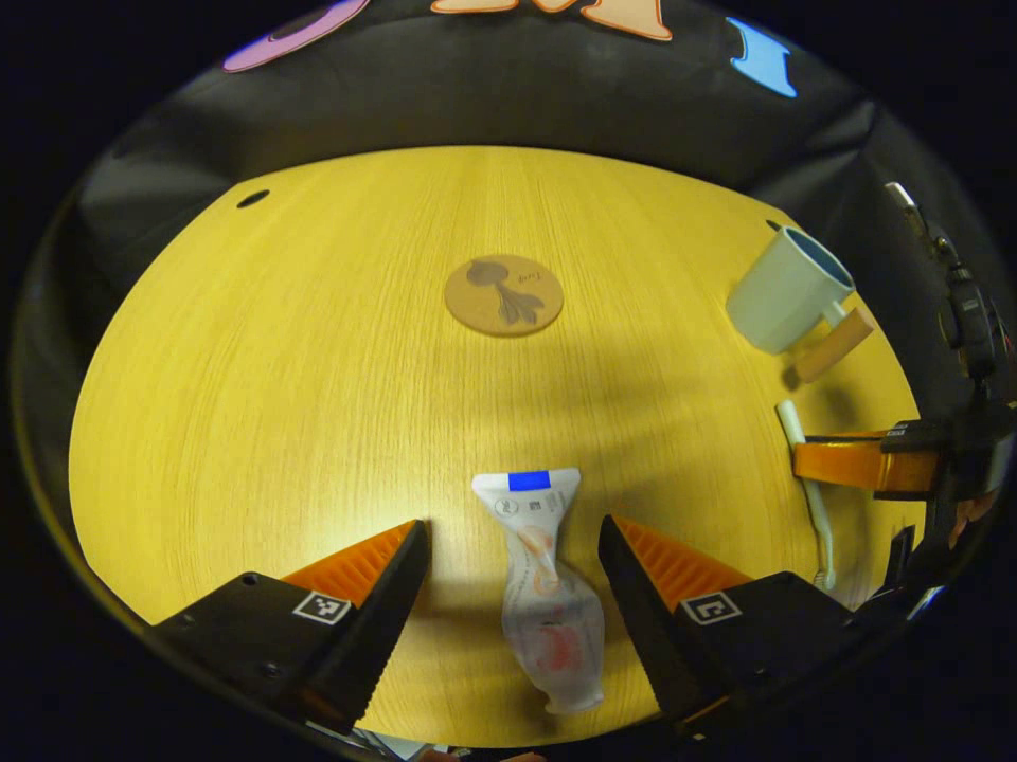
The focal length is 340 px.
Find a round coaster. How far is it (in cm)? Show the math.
Location: (504, 294)
Opposite edges: (445, 295), (563, 295)
Size in the image = 563 − 445 = 118 px
Actual size ≈ 8.2 cm
Distance = focal length × actual size ÷ size in the image = 340 × 8.2 ÷ 118 = 23.6 cm
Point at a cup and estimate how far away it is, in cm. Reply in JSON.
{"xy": [792, 289], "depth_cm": 16.8}
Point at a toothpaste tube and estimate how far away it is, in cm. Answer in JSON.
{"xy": [552, 606], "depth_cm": 11.9}
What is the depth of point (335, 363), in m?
0.191
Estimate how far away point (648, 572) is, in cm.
9.6
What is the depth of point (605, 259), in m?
0.264
